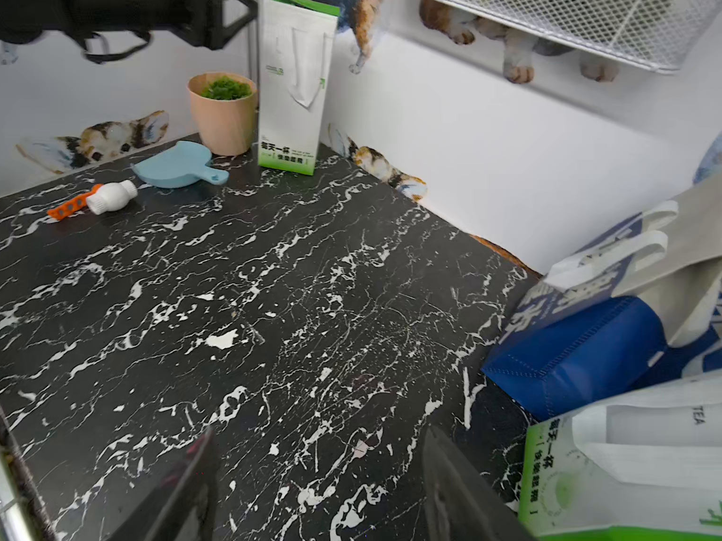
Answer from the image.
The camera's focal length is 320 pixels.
To centre the takeout bag at (621,302) in the frame, would a left or right pan of the camera help? Format: JSON
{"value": "right"}

From the wrist camera's view, on which side of the gripper, left or right, could another object sit without sharing the white handle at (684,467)'s side? Format: JSON
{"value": "left"}

Which half of the photo would a careless crop have to discard to lose the white handle, left or right? Format: JSON
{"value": "right"}

If the takeout bag at (621,302) were shoved to the right across the picture, would it head toward the middle or the edge? Format: JSON
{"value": "the edge"}

